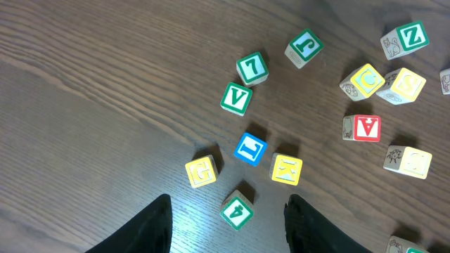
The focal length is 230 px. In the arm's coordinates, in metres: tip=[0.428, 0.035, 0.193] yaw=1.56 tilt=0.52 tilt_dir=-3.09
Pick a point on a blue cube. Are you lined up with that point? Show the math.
Blue cube: pixel (250, 150)
Spot straight below the gripper: (231, 162)
Error right in the image ≈ 0.022 m
Error up in the image ≈ 0.018 m
Image right, in the arm's axes = (cos(yaw), sin(yaw)) = (cos(1.56), sin(1.56)) = (0.011, 1.000)
Image up, in the arm's axes = (-sin(yaw), cos(yaw)) = (-1.000, 0.011)
Move = error right × image right + error up × image up = 0.022 × (0.011, 1.000) + 0.018 × (-1.000, 0.011) = (-0.018, 0.022) m
Target = tip + move = (0.428, 0.035) + (-0.018, 0.022) = (0.410, 0.057) m
Distance to move = √((-0.018)² + 0.022²) = 0.028 m
Lined up (within 0.02 m)? 0.028 ≥ 0.02, so no
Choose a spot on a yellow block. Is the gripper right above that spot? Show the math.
Yellow block: pixel (200, 168)
Spot straight below the gripper: (231, 162)
Error right in the image ≈ -0.035 m
Error up in the image ≈ -0.004 m
Image right, in the arm's axes = (cos(yaw), sin(yaw)) = (cos(1.56), sin(1.56)) = (0.011, 1.000)
Image up, in the arm's axes = (-sin(yaw), cos(yaw)) = (-1.000, 0.011)
Move = error right × image right + error up × image up = -0.035 × (0.011, 1.000) + (-0.004) × (-1.000, 0.011) = (0.004, -0.035) m
Target = tip + move = (0.428, 0.035) + (0.004, -0.035) = (0.432, 0.000) m
Distance to move = √(0.004² + (-0.035)²) = 0.035 m
Lined up (within 0.02 m)? 0.035 ≥ 0.02, so no
